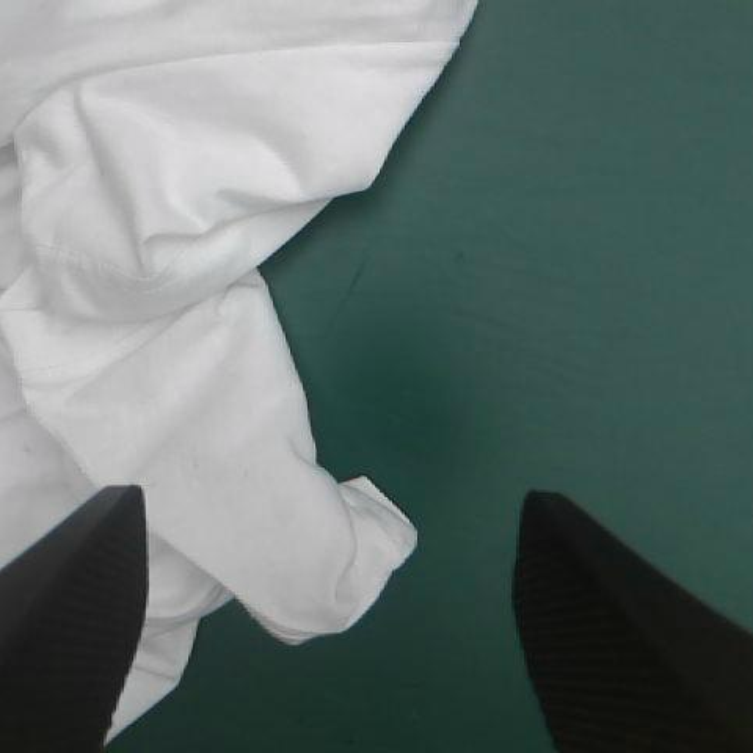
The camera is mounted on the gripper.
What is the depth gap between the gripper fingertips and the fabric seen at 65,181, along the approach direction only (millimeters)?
Only counting the approach direction, the fabric seen at 65,181 is forward of the fingertip plane by 154 millimeters.

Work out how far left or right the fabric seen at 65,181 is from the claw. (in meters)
The lateral offset of the fabric seen at 65,181 from the gripper fingertips is 0.086 meters to the left.

